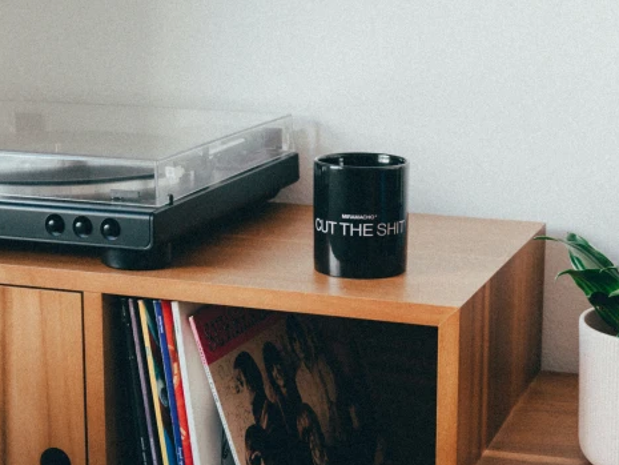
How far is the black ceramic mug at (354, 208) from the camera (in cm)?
95.0
